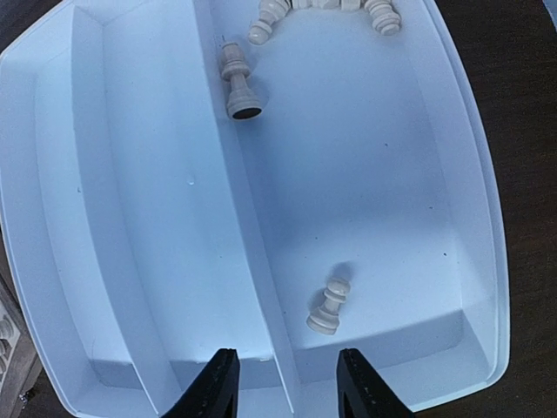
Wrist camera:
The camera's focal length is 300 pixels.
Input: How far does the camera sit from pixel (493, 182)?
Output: 97 mm
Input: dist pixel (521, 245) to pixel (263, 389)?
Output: 176 mm
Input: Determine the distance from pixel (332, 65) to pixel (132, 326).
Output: 175 mm
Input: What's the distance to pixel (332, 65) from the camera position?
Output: 139 mm
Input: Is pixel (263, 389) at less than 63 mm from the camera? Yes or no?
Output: No
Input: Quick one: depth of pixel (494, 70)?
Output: 130 mm
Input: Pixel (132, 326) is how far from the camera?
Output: 139 mm
